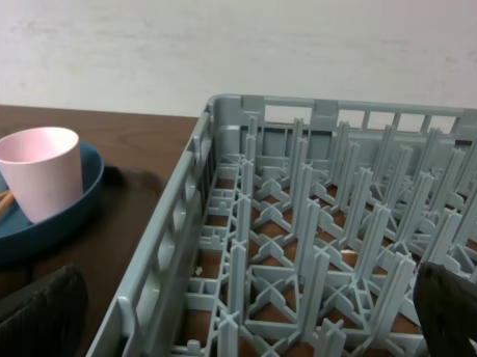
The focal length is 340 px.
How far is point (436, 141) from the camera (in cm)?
38.1
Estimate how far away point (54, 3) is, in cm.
53.2
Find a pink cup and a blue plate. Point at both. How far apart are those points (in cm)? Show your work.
Pink cup: at (46, 143), depth ≈ 34.3 cm
Blue plate: at (16, 239), depth ≈ 27.9 cm
Gap across the image ≈ 8.5 cm
Depth gap = 34.3 - 27.9 = 6.4 cm
Straight-line distance = √(gap across the image² + depth gap²) = √(8.5² + 6.4²) = 10.6 cm
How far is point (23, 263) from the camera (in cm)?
30.7
